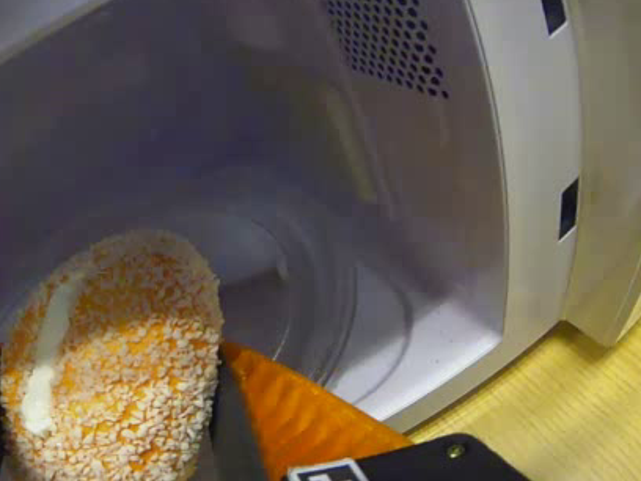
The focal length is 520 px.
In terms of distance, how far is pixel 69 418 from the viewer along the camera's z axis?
0.10 meters

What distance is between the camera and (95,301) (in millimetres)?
114

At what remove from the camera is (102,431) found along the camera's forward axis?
0.322 feet

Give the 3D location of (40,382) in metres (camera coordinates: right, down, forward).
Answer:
(-0.059, 0.040, 0.098)

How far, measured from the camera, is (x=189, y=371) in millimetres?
116

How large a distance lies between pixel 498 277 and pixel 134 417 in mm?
120

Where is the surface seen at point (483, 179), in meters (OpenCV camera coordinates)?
(0.048, -0.016, 0.140)

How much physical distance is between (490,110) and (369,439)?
0.09m

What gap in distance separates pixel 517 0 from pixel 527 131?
38 millimetres

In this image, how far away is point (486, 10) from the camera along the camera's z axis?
9.6cm

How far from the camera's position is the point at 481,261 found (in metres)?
0.17

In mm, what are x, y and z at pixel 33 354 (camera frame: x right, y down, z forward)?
(-63, 33, 101)

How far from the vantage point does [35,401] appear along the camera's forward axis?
96 mm

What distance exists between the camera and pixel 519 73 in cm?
11.0

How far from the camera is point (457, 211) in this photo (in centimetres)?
16.2
